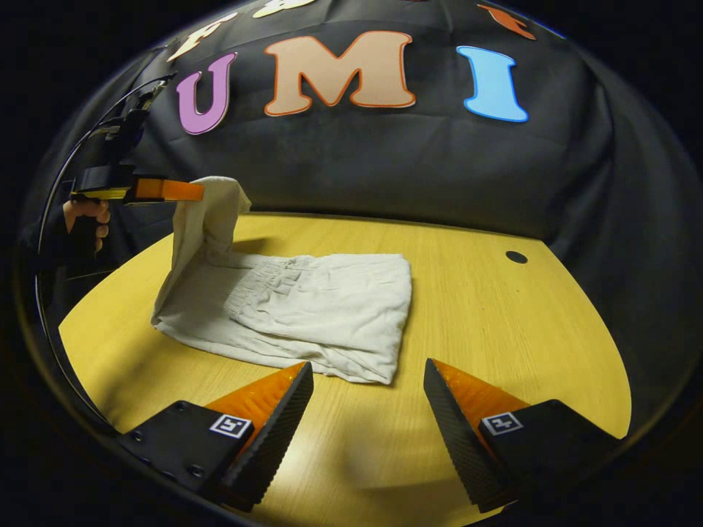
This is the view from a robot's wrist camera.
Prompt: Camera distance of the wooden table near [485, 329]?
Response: 266 millimeters

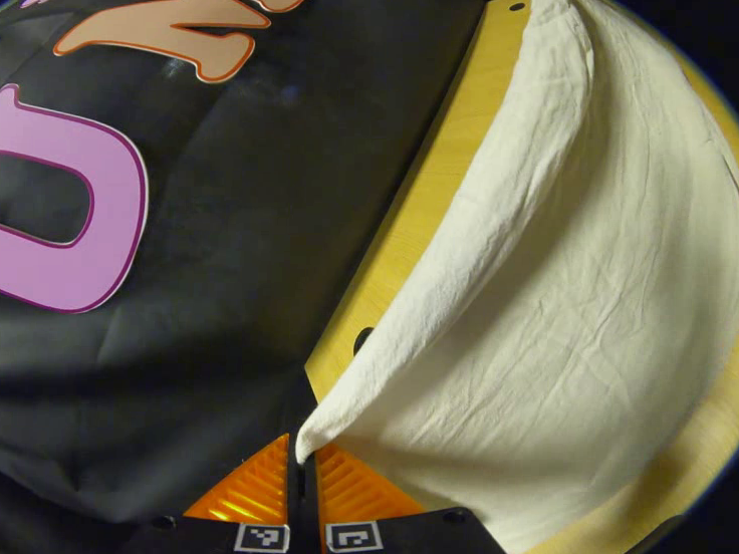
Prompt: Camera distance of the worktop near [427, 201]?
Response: 457 millimeters

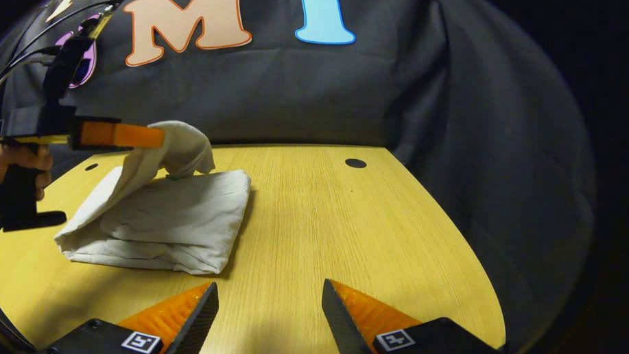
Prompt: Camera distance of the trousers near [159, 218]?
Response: 254 millimeters

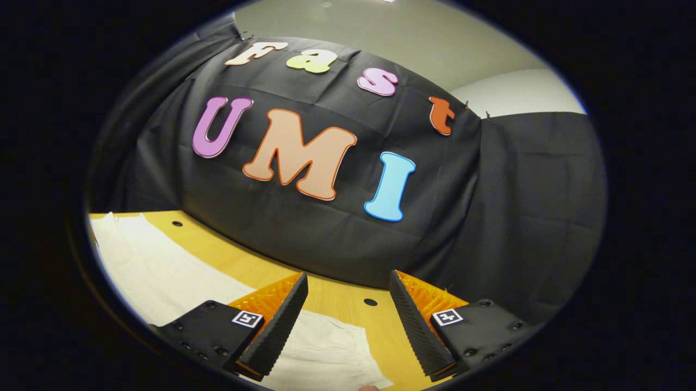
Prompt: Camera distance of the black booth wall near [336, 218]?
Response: 613 millimeters

